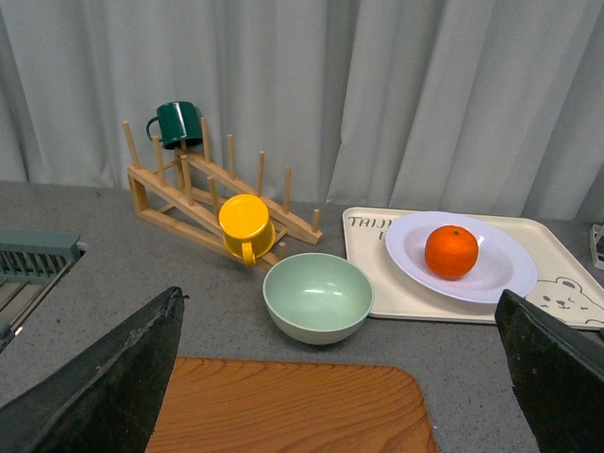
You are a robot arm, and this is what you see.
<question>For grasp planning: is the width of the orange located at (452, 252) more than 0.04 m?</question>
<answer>yes</answer>
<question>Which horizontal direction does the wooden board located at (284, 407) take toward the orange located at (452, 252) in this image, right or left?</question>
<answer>right</answer>
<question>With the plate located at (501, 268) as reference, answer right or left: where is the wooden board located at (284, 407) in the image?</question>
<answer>left</answer>
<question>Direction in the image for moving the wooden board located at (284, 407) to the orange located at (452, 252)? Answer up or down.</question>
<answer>up</answer>
